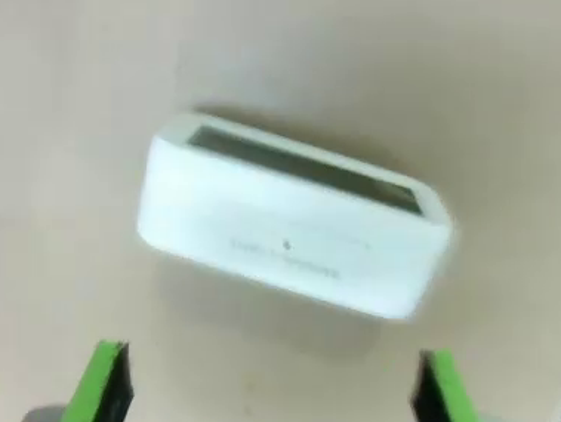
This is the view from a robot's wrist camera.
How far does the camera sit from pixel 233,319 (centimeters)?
31.4
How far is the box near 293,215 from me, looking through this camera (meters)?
0.216
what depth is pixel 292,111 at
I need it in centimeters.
27.1
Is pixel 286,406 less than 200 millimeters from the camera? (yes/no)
no
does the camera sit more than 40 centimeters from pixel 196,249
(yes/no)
no
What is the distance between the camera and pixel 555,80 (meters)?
0.255
